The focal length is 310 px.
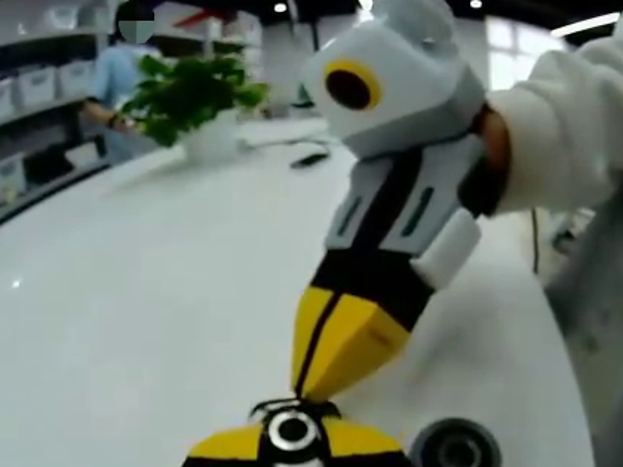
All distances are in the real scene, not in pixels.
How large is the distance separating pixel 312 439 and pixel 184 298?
167 millimetres

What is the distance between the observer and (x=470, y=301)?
0.700ft

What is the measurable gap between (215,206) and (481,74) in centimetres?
503.8

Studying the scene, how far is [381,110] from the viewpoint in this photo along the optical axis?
5.34 inches

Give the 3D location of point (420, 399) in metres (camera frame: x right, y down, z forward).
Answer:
(0.059, 0.084, 0.142)

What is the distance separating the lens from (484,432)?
0.332ft

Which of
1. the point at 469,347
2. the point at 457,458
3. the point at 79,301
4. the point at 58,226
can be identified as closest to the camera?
the point at 457,458

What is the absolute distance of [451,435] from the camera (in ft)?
0.338

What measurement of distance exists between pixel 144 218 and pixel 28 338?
26.6 centimetres

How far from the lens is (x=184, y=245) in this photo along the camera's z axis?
327mm

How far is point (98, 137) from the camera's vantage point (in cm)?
226.1

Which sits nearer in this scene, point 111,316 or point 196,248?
point 111,316

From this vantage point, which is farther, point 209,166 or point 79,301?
point 209,166

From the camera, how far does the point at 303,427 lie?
0.375 feet

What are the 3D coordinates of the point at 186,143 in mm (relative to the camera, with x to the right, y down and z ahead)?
(-302, -232, 716)

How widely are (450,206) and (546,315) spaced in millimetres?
166

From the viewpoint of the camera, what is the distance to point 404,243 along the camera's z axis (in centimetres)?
11.8

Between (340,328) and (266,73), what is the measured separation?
5.202 meters

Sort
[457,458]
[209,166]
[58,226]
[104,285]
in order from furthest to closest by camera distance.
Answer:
1. [209,166]
2. [58,226]
3. [104,285]
4. [457,458]

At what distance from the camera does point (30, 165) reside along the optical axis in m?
1.588

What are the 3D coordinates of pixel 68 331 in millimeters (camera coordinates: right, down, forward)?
(-202, 74, 197)

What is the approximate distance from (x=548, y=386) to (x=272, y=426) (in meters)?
0.162

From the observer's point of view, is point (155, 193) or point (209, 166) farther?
point (209, 166)
